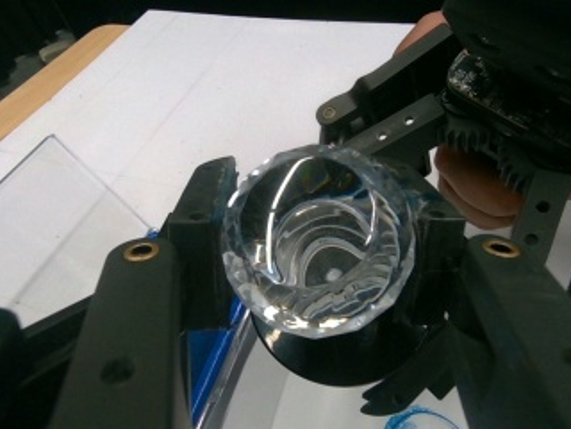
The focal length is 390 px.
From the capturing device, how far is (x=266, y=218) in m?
0.09

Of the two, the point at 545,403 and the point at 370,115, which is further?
the point at 370,115

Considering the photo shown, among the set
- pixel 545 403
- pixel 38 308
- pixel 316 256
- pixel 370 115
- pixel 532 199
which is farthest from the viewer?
pixel 38 308

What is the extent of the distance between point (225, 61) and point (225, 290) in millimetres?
382

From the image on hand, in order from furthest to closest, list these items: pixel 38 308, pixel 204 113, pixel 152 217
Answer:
pixel 204 113, pixel 152 217, pixel 38 308

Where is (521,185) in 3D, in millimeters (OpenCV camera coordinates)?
(72, -9, 118)

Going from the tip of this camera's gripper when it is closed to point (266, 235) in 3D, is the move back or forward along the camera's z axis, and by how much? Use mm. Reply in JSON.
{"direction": "back", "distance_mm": 22}

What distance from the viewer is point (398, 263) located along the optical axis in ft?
0.26

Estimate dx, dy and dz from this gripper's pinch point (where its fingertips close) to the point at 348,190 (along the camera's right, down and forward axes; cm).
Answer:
(1.0, -0.1, -2.2)

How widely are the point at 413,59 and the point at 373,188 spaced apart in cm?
7.4

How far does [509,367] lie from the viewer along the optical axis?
0.189ft

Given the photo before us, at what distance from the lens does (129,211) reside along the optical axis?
292 millimetres

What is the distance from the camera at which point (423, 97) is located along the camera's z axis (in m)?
0.14

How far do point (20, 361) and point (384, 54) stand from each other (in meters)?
0.40

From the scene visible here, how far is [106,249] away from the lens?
0.27m

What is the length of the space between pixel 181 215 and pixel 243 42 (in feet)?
1.35

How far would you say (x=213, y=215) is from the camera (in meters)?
0.08

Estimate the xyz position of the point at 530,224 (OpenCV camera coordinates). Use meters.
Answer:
(0.070, 0.003, 0.110)

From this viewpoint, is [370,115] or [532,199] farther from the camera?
[370,115]

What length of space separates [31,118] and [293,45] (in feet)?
0.93

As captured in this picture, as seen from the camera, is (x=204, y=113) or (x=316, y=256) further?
(x=204, y=113)

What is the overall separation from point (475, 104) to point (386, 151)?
1.19 inches

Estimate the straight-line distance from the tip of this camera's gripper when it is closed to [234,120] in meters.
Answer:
0.26

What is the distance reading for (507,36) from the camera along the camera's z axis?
106 mm

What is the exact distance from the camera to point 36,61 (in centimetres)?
188.4

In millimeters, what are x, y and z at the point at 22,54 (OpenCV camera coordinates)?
(-1278, -776, 1856)

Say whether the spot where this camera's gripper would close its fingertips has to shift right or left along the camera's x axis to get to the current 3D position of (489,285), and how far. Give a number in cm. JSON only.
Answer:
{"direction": "right", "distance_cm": 3.1}
